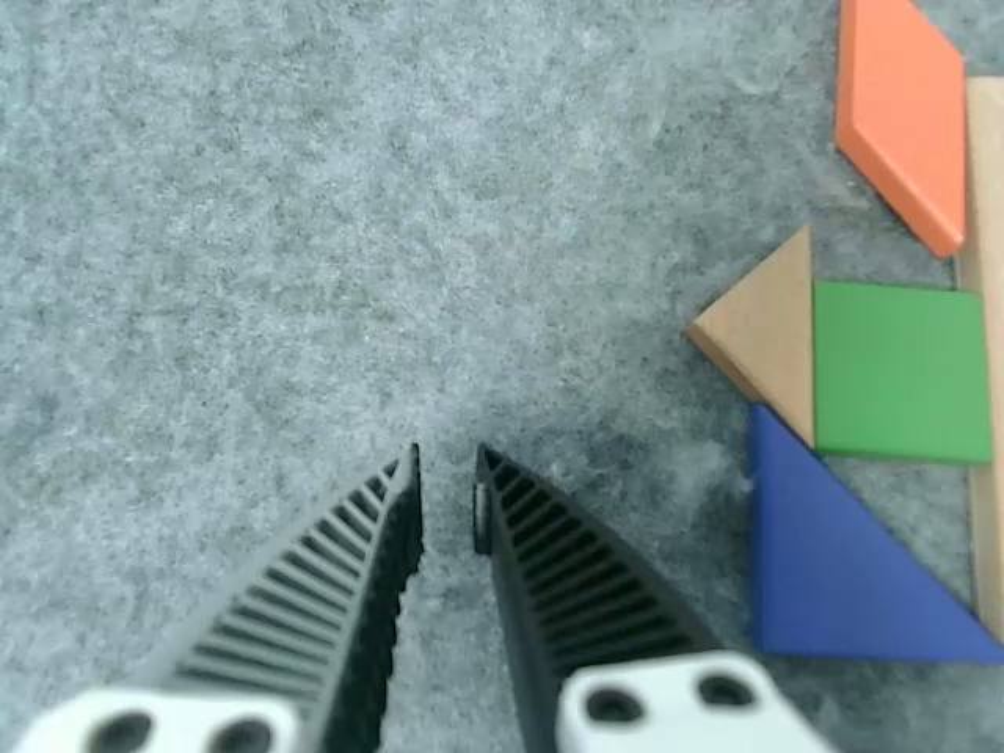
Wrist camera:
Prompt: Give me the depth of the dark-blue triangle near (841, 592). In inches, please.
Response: 5.3 inches.

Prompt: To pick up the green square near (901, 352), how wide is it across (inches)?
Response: 1.4 inches.

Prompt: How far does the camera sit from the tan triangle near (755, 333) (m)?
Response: 0.146 meters.

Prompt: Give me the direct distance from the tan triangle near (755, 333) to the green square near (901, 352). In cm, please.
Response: 2.9 centimeters.

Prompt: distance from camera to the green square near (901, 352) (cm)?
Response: 14.4 centimeters.

